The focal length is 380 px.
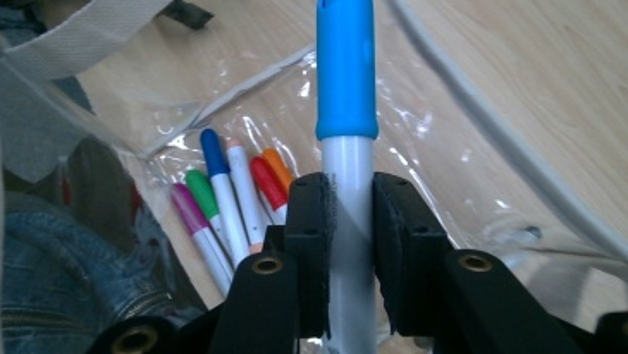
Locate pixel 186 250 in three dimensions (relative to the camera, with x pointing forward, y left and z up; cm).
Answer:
(31.5, 10.7, -6.2)

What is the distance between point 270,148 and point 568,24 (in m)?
0.309

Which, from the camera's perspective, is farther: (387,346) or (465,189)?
(465,189)

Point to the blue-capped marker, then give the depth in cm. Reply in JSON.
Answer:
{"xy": [344, 167], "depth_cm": 10.5}

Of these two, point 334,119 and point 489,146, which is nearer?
point 334,119

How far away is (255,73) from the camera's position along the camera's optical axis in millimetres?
351

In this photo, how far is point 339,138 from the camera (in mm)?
108

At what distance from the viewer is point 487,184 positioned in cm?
32.3

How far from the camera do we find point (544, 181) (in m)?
0.322

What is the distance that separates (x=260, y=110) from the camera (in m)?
0.342

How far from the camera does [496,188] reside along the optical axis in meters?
0.322

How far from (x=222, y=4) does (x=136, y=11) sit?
0.188 meters

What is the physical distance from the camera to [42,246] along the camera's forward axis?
353 mm

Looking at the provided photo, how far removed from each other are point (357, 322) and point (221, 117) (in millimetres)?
279

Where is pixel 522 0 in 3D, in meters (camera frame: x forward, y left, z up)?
(0.362, -0.204, 0.173)

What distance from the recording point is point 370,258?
0.331 feet

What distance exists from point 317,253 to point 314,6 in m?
0.344

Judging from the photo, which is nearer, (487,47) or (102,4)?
(102,4)
